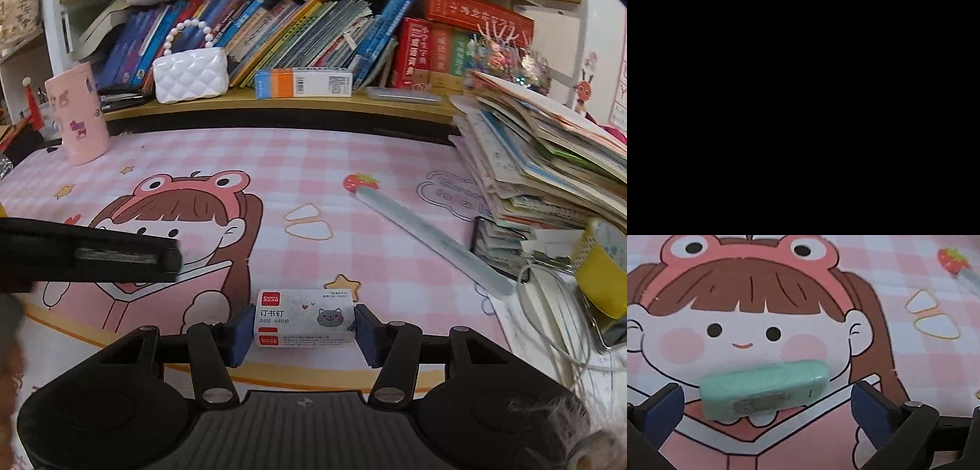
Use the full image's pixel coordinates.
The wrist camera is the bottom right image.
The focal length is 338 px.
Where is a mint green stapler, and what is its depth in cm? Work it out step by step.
Location: (765, 390)
Edges: (703, 403), (830, 374)
Span in pixels = √((830 − 703)² + (403 − 374)²) = 130 px
Actual span ≈ 6.7 cm
Distance = focal length × actual span ÷ span in pixels = 338 × 6.7 ÷ 130 = 17.4 cm
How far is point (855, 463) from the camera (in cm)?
16.2
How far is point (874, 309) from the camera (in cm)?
23.5
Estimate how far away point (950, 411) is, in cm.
18.4
